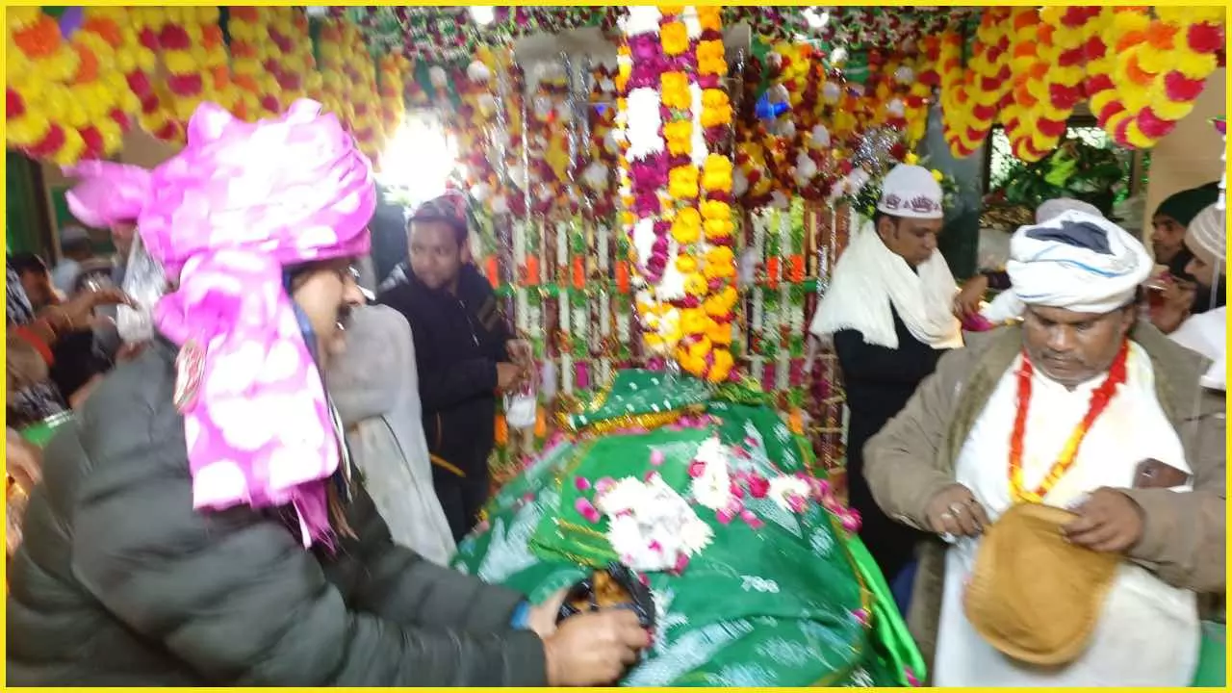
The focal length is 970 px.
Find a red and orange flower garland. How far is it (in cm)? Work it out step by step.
Location: (1074, 437)
Edge pixels: (1011, 494), (1122, 342)
Span in pixels = √((1122 − 1011)² + (494 − 342)²) = 188 px
True span ≈ 35.0 cm
Depth = focal length × true span / span in pixels = 970 × 35.0 / 188 = 180.6 cm
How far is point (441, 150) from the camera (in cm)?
208.9
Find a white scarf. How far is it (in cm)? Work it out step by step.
Location: (885, 290)
Edge pixels: (831, 284), (958, 319)
Span in pixels = √((958 − 831)² + (319 − 284)²) = 132 px
True span ≈ 33.8 cm
Depth = focal length × true span / span in pixels = 970 × 33.8 / 132 = 248.4 cm
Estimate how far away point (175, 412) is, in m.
1.318
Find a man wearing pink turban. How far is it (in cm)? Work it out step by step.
Location: (254, 466)
Edge pixels: (190, 121), (308, 683)
Span in pixels = √((308 − 190)² + (683 − 121)²) = 574 px
True span ≈ 80.7 cm
Depth = focal length × true span / span in pixels = 970 × 80.7 / 574 = 136.4 cm
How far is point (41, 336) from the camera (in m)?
1.729
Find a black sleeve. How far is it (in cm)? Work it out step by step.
Location: (276, 600)
Edge pixels: (77, 536), (542, 680)
Span in pixels = √((542 − 77)² + (680 − 536)²) = 487 px
True span ≈ 66.0 cm
Depth = focal length × true span / span in pixels = 970 × 66.0 / 487 = 131.5 cm
